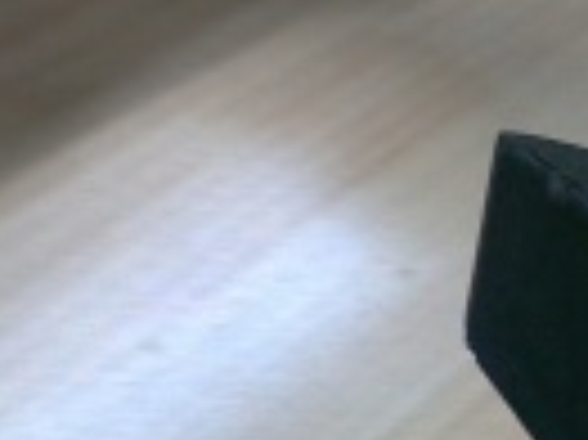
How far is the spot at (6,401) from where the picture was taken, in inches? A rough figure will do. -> 7 inches.
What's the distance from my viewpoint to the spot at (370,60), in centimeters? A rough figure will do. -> I'd estimate 24 centimeters.
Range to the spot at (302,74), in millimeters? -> Looks like 229 millimeters.
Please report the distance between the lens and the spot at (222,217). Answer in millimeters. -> Depth: 201 millimeters.
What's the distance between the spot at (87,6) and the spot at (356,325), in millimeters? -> approx 97 millimeters
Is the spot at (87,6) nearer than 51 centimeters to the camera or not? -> Yes.
